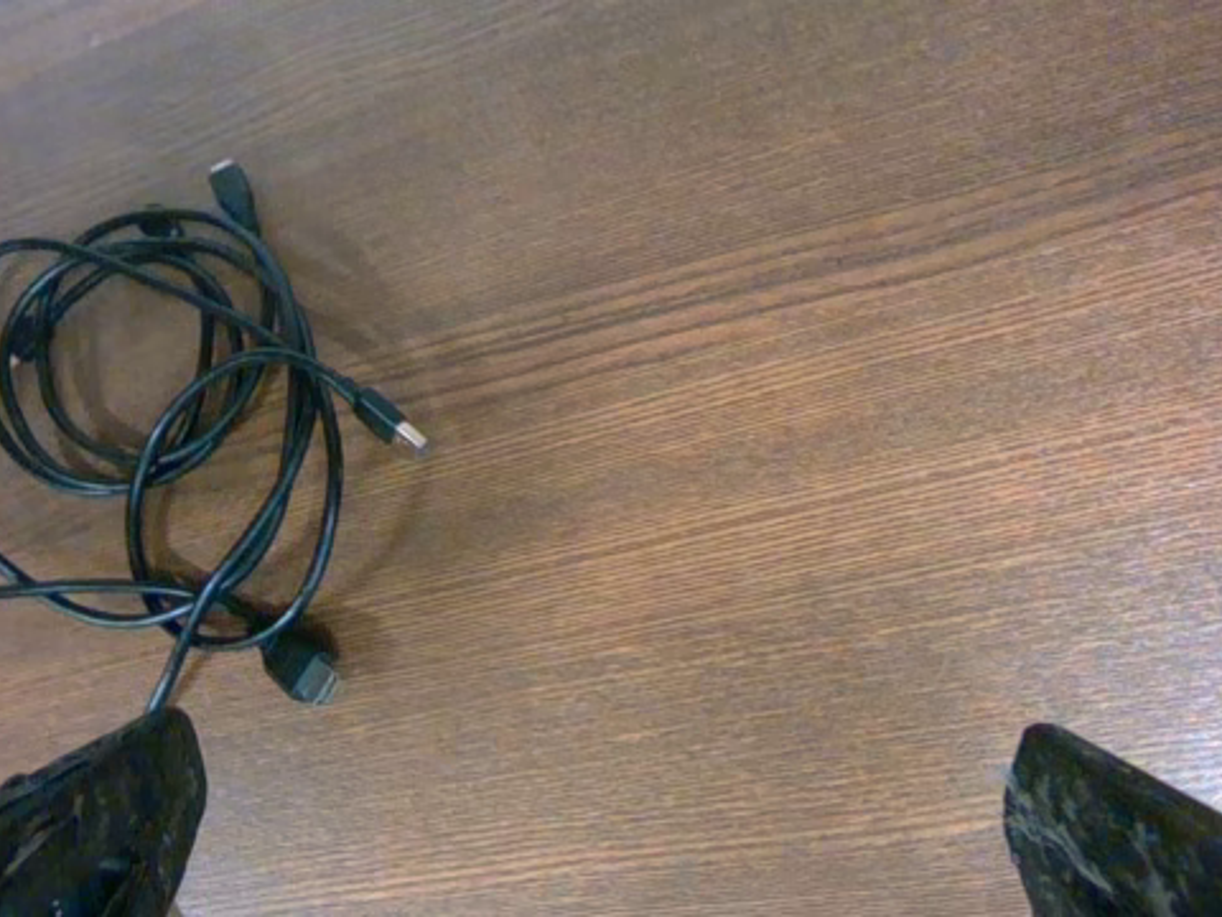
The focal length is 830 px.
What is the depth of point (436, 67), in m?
0.384
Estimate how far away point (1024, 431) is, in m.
0.272
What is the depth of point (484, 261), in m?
0.348
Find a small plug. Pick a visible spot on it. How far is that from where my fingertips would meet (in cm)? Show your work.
Where the fingertips would meet: pixel (609, 761), depth ≈ 9.5 cm
Small plug: pixel (378, 411), depth ≈ 32.7 cm
Ahead = object depth - fingertip depth = 32.7 - 9.5 = 23.2 cm
Right of the fingertips ≈ -9.2 cm
Down from the fingertips ≈ -5.3 cm
Straight-line distance = √(ahead² + right² + down²) = √(23.2² + (-9.2)² + (-5.3)²) = 25.5 cm
